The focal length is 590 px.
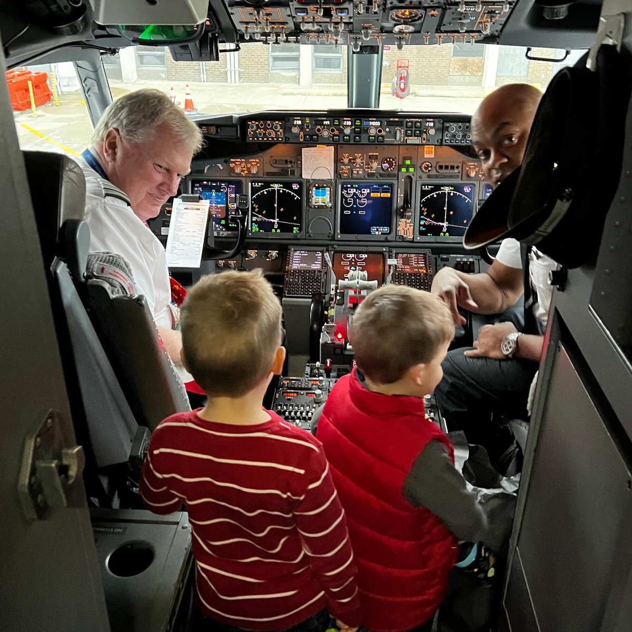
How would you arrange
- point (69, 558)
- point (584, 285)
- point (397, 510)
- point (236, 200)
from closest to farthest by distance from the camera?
point (69, 558) → point (584, 285) → point (397, 510) → point (236, 200)

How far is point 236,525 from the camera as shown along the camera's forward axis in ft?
3.55

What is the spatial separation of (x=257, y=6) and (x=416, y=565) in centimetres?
215

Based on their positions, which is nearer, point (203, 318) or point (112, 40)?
point (203, 318)

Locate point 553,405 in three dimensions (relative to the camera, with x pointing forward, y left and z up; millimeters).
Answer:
(1150, -462, -175)

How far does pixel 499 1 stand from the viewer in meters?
2.24

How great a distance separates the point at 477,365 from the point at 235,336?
143 centimetres

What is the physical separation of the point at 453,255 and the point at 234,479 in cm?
289

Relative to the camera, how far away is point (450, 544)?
1.31 m

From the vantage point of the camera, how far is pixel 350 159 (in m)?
3.60

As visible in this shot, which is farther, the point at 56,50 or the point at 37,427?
the point at 56,50

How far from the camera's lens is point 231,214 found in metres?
3.65

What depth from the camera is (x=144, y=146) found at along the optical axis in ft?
6.05

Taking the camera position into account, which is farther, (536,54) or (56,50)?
(536,54)

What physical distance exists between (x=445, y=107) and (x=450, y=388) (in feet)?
6.72

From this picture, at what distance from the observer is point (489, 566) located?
144 centimetres

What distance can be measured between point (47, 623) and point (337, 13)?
2399 mm

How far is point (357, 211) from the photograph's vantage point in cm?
366

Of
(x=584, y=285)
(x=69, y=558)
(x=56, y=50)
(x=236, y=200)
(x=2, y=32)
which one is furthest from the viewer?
(x=236, y=200)

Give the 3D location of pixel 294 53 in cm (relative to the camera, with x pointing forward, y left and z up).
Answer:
(408, 15, 181)

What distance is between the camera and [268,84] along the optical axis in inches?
168

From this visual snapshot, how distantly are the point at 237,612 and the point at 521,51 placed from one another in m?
3.42

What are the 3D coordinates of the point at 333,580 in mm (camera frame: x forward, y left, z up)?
(1098, -32, -491)
